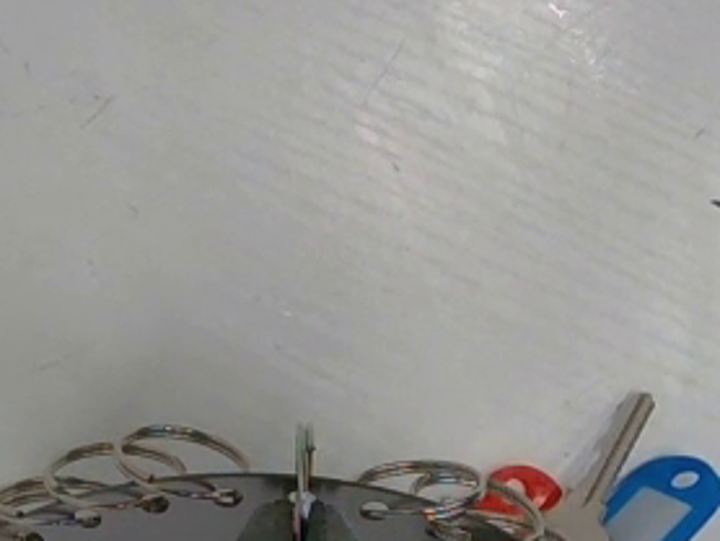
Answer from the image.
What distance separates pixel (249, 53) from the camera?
Depth: 23.0 centimeters.

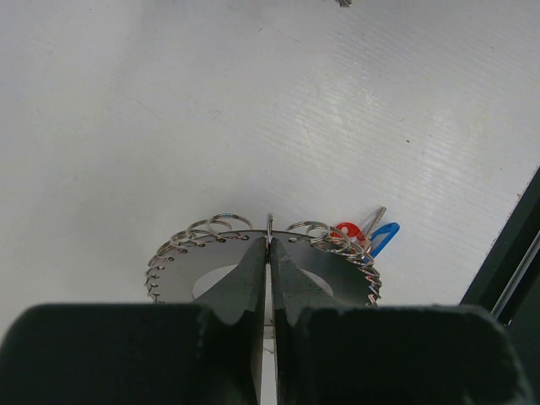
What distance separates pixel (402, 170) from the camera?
Depth: 23.8 centimeters.

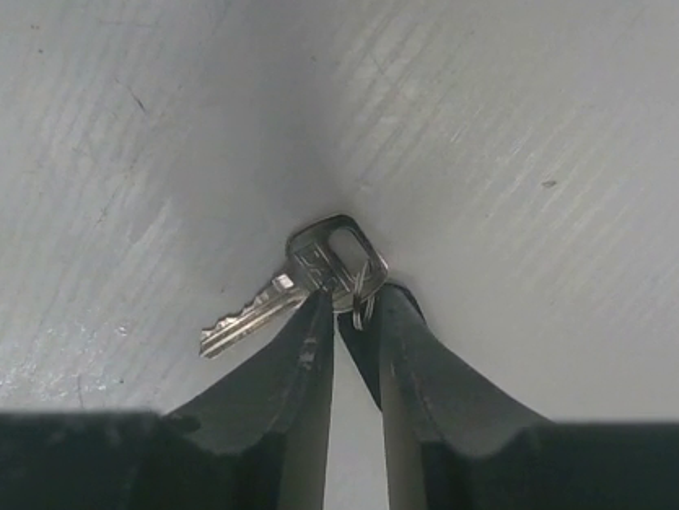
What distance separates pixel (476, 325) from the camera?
Depth: 17.6 centimeters.

